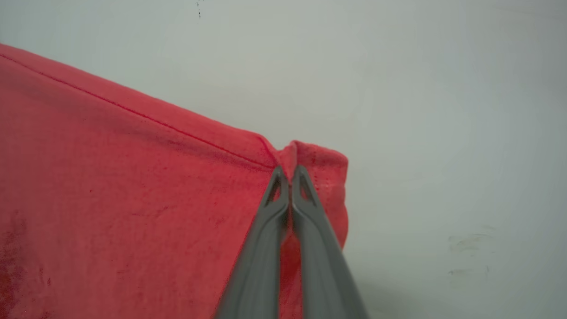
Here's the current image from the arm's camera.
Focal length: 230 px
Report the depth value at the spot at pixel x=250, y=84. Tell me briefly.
In camera coordinates, the spot at pixel x=250, y=84 has a depth of 48.1 cm.
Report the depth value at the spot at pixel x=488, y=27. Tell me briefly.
In camera coordinates, the spot at pixel x=488, y=27 has a depth of 33.7 cm.
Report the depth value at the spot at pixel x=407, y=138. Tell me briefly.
In camera coordinates, the spot at pixel x=407, y=138 has a depth of 43.3 cm.
